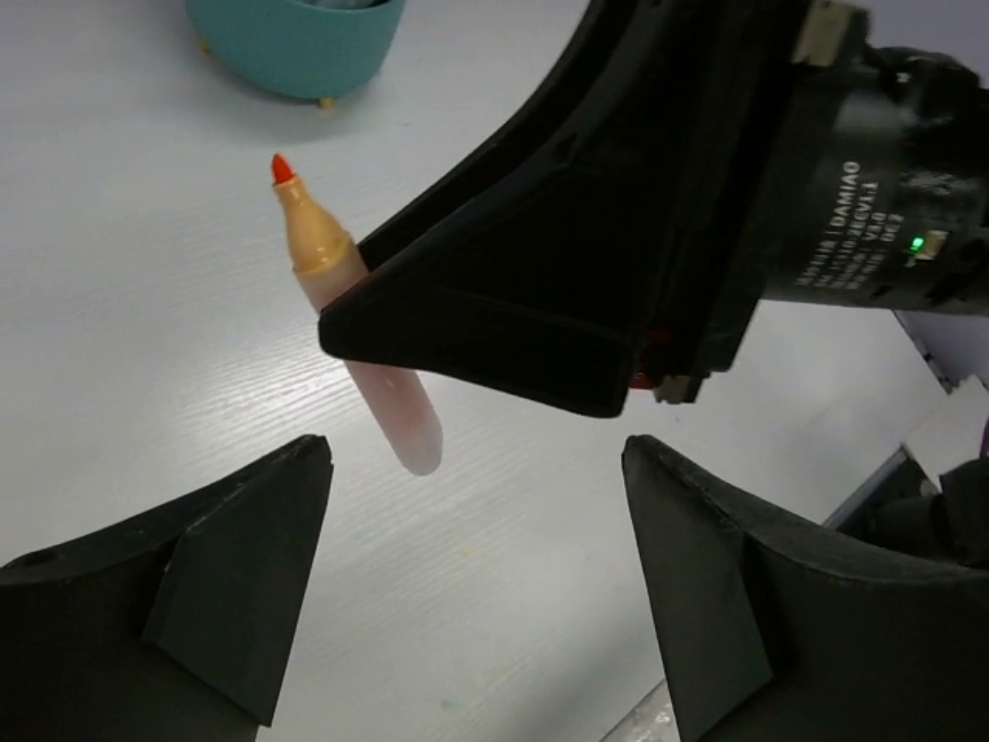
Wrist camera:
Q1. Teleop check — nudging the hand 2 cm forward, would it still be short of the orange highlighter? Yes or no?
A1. Yes

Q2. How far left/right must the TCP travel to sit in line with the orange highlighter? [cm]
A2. Estimate: 3.6 cm to the left.

